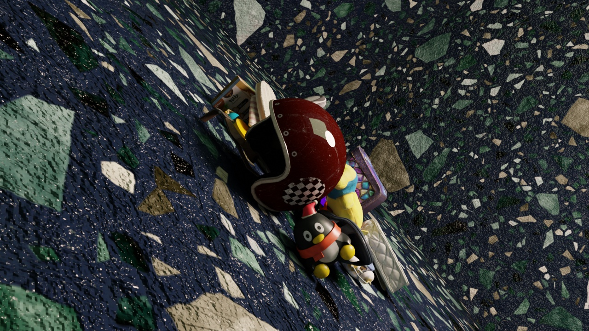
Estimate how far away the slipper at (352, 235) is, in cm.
95.4
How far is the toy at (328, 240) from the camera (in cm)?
80.3
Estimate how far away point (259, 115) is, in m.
1.069
